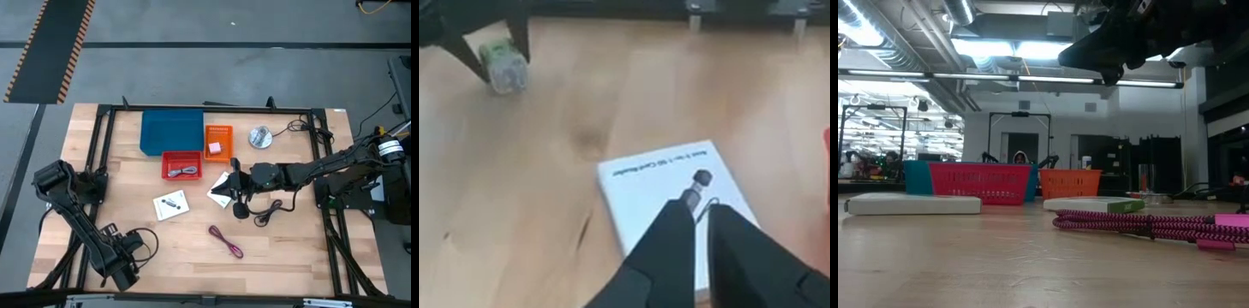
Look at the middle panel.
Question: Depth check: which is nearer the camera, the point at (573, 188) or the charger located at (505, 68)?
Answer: The point at (573, 188)

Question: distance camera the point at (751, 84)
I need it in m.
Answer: About 0.46 m

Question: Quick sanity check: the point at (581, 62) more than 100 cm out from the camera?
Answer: Nope

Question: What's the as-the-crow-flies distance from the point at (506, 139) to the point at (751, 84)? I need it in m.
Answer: About 0.22 m

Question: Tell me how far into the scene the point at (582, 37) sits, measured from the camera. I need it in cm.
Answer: About 53 cm

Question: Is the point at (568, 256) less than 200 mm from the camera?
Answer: Nope

